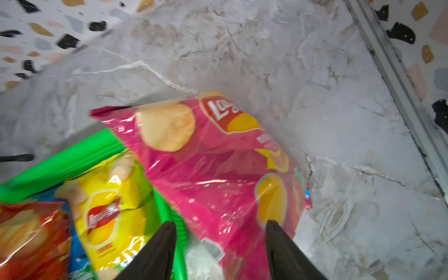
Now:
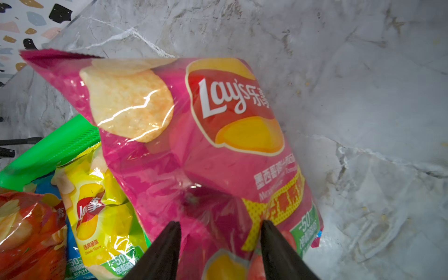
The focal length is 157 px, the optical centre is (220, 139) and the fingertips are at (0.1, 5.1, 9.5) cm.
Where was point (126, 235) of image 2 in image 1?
[141, 235]
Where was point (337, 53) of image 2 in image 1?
[301, 92]
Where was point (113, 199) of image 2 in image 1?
[129, 204]
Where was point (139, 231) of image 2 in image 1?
[152, 230]
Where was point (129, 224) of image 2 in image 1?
[143, 226]
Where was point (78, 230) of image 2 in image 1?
[89, 236]
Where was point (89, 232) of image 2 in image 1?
[103, 237]
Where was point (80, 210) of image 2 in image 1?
[91, 219]
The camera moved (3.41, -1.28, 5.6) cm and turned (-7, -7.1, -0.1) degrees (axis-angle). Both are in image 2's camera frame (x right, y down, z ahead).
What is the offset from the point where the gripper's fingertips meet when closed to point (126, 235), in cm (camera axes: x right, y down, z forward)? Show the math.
In image 1: (141, 235)
Lens distortion: small
Without the rotation = (141, 235) rotated by (7, 7.1, 0.1) degrees = (168, 206)
Shift in x = 168 - 126 = 42 px
Pixels from centre = 168 - 220 = -52 px
Depth = (focal length * move right - pixels from centre * move ahead) / shift = (157 * 3.41 - (-52) * 5.6) / 42 = (535.37 - (-291.2)) / 42 = 826.57 / 42 = 19.7 cm
Right of the camera ≈ -11.8 cm
Down from the camera ≈ 11.3 cm
Offset = (right, down, depth) - fingertips = (-11.8, 11.3, 19.7) - (0.1, 5.1, 9.5) = (-11.9, 6.2, 10.2) cm
Would closing now pinch that exact spot? no
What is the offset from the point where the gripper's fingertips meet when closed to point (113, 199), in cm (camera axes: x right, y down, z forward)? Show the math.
In image 1: (129, 204)
Lens distortion: small
Without the rotation = (129, 204) rotated by (7, 7.1, 0.1) degrees = (156, 179)
Shift in x = 156 - 113 = 43 px
Pixels from centre = 156 - 220 = -64 px
Depth = (focal length * move right - pixels from centre * move ahead) / shift = (157 * 3.41 - (-64) * 5.6) / 43 = (535.37 - (-358.4)) / 43 = 893.77 / 43 = 20.8 cm
Right of the camera ≈ -14.3 cm
Down from the camera ≈ 7.5 cm
Offset = (right, down, depth) - fingertips = (-14.3, 7.5, 20.8) - (0.1, 5.1, 9.5) = (-14.4, 2.4, 11.3) cm
Would closing now pinch that exact spot? no
